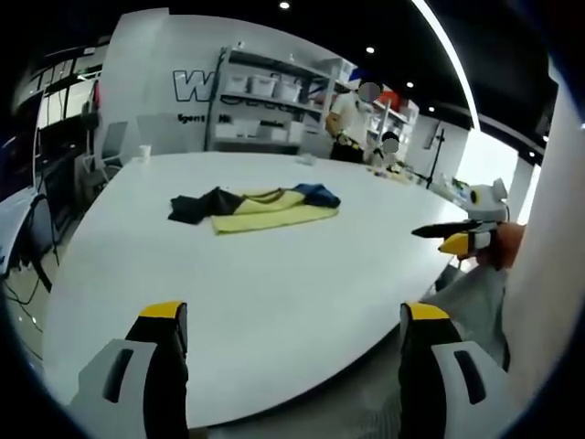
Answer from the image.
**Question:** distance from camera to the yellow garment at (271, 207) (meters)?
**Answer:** Around 0.527 m

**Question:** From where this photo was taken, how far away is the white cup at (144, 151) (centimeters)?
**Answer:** Around 68.5 cm

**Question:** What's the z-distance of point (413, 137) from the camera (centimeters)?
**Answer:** Around 441.6 cm

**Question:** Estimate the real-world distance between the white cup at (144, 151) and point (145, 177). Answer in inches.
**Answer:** Around 10.6 in

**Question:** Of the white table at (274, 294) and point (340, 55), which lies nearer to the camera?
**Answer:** The white table at (274, 294)

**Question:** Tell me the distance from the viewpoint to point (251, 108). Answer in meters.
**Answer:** Around 2.465 m

